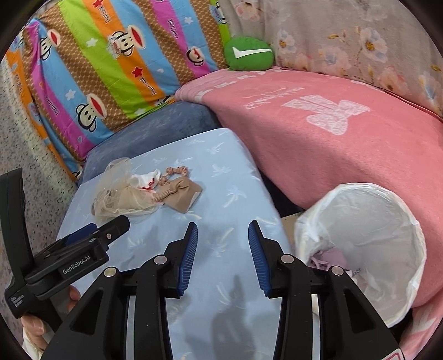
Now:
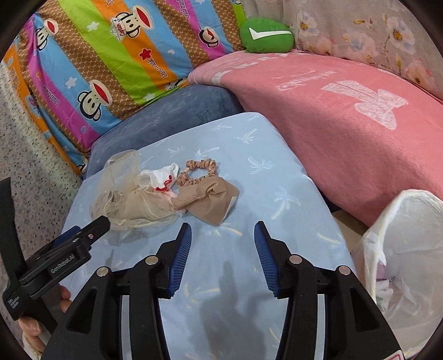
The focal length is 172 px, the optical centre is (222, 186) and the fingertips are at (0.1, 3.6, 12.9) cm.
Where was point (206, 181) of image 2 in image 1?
[177, 180]
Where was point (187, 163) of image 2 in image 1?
[167, 169]
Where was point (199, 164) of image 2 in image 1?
[176, 170]
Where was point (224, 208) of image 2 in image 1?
[189, 199]
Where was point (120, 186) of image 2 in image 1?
[115, 184]
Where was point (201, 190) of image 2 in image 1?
[172, 186]
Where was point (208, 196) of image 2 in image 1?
[178, 191]
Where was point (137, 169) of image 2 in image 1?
[129, 173]
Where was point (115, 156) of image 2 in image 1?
[114, 161]
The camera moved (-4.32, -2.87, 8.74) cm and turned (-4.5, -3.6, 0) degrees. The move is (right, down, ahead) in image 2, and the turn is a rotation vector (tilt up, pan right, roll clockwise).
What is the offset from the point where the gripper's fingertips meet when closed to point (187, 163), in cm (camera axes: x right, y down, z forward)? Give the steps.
Match in image 1: (167, 169)
Lens distortion: small
With the camera's turn undone = (167, 169) rotated by (4.5, 3.6, 0) degrees = (178, 156)
Disparity in x = 178 - 187 = -9 px, too small to triangulate
Depth: about 31.3 cm
Right of the camera = (x - centre x) * depth / focal length = (187 - 222) * 31.3 / 172 = -6.4 cm
Down from the camera = (y - centre y) * depth / focal length = (163 - 186) * 31.3 / 172 = -4.2 cm
From the fingertips = (right, down, depth) - fingertips = (-6.4, -4.2, 31.3) - (0.1, 3.6, 12.9) = (-6.5, -7.8, 18.4) cm
Between the fingers? no
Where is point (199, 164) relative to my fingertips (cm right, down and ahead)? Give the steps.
Match in image 1: (176, 170)
Lens distortion: too large to triangulate
Depth: about 30.9 cm
Right of the camera = (x - centre x) * depth / focal length = (199 - 222) * 30.9 / 172 = -4.1 cm
Down from the camera = (y - centre y) * depth / focal length = (164 - 186) * 30.9 / 172 = -4.0 cm
From the fingertips = (right, down, depth) - fingertips = (-4.1, -4.0, 30.9) - (0.1, 3.6, 12.9) = (-4.2, -7.6, 18.0) cm
Between the fingers? no
